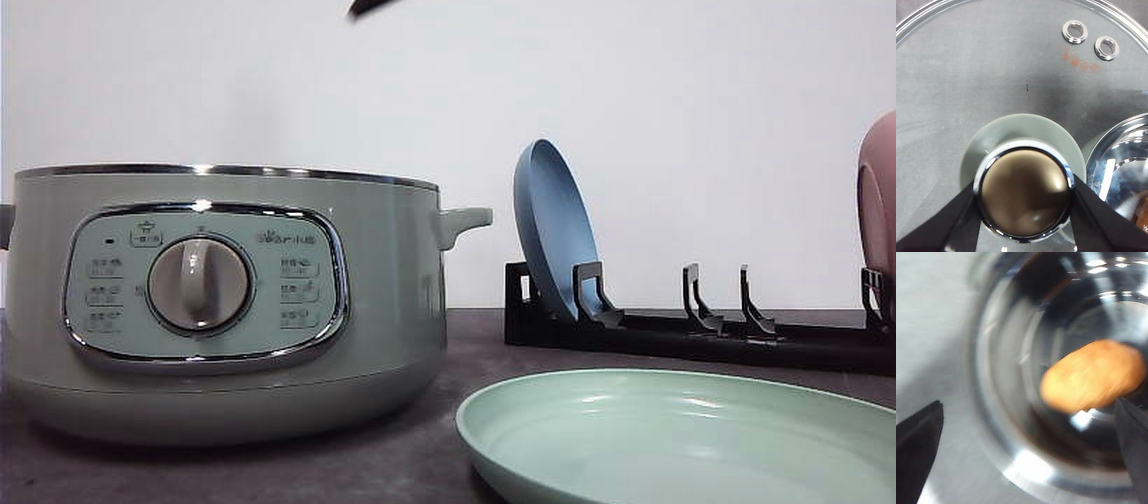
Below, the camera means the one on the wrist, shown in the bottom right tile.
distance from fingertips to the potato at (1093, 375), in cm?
The gap is 15.0 cm.
